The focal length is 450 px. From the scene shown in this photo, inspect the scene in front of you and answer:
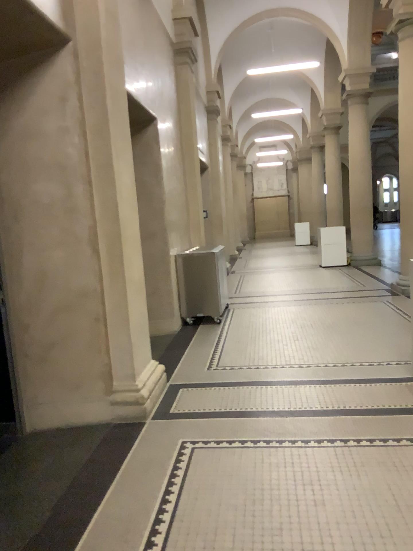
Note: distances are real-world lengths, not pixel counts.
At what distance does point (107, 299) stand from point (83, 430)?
0.96 meters

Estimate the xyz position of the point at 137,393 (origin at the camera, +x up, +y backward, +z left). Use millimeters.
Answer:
(-929, -3506, 539)

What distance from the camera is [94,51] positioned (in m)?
3.26

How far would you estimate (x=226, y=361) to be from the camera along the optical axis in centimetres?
455

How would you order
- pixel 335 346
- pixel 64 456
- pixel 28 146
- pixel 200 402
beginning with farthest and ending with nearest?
pixel 335 346, pixel 200 402, pixel 28 146, pixel 64 456

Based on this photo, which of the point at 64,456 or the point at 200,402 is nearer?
the point at 64,456

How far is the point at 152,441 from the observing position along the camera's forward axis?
3.03 metres

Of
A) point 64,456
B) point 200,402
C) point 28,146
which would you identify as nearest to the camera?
point 64,456

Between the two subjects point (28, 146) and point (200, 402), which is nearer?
point (28, 146)

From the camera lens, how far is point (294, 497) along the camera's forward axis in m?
2.32

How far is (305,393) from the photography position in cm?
361

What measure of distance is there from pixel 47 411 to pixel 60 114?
2.14 m

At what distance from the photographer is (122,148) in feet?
11.1

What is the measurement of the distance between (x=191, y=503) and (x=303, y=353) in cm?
255

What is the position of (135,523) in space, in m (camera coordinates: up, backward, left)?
(-1.22, -2.21, 0.35)

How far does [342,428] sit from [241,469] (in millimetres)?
804

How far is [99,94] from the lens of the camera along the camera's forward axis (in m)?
3.29

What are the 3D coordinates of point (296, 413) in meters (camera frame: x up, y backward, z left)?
(-1.01, -3.28, -0.65)

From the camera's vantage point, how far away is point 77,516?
7.54 feet

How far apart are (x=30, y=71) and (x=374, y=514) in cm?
336

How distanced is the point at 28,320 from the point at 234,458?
1726mm

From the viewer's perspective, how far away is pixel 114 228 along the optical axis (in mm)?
3332
